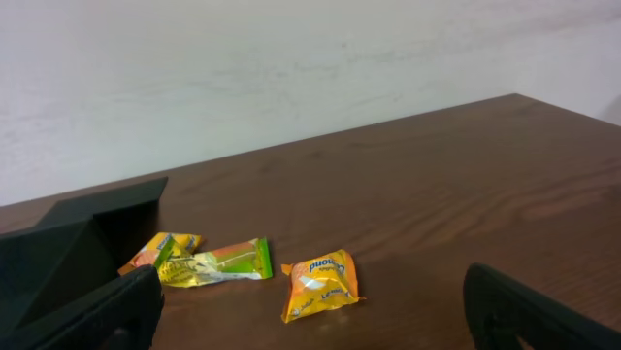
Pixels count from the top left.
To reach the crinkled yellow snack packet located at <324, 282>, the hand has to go right.
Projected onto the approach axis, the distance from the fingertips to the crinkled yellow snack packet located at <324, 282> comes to 131 mm.
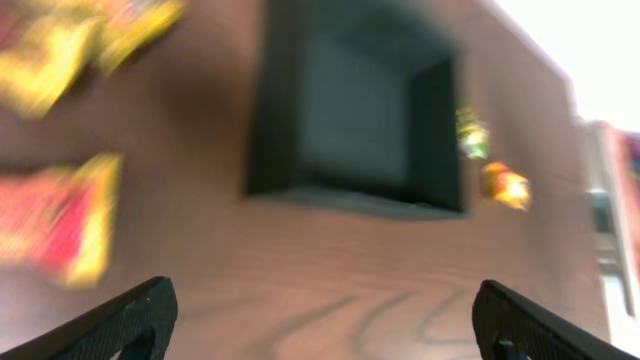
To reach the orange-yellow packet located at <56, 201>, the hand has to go left.
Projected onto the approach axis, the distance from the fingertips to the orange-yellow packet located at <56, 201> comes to 69 mm.
